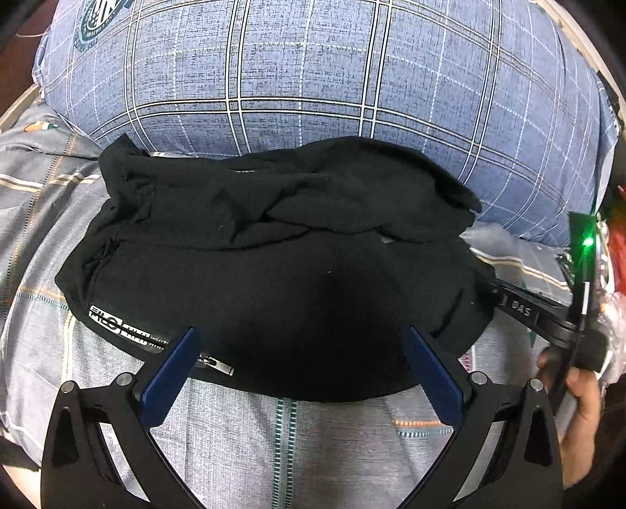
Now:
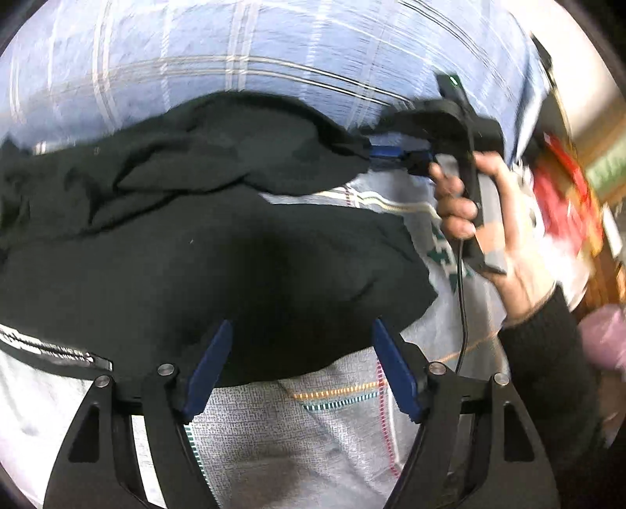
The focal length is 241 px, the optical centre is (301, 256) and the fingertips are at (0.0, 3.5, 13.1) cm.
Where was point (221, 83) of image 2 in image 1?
[353, 129]
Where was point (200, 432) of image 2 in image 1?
[302, 444]
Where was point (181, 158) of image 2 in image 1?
[325, 198]
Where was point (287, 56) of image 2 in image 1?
[412, 111]
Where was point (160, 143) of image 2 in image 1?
[307, 181]
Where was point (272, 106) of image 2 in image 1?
[398, 157]
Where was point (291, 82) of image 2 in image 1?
[414, 135]
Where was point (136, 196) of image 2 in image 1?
[278, 225]
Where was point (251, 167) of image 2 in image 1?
[382, 214]
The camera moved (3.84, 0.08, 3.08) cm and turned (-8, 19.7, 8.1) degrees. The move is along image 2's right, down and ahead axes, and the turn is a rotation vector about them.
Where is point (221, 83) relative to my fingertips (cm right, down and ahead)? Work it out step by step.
Match in image 1: (353, 129)
Lens distortion: too large to triangulate
Depth ≈ 19.9 cm
Right of the camera ≈ -8.6 cm
Down from the camera ≈ -18.5 cm
From the fingertips = (right, down, depth) - fingertips = (-8.6, -18.5, 19.9) - (0.0, 3.5, 13.1) = (-8.6, -22.0, 6.8) cm
Between the fingers? no
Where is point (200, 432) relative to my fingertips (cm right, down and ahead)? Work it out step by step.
Match in image 1: (302, 444)
Lens distortion: too large to triangulate
Depth ≈ 12.2 cm
Right of the camera ≈ -7.0 cm
Down from the camera ≈ 12.2 cm
From the fingertips = (right, down, depth) - fingertips = (-7.0, 12.2, 12.2) - (0.0, 3.5, 13.1) = (-7.0, 8.7, -0.9) cm
Between the fingers? no
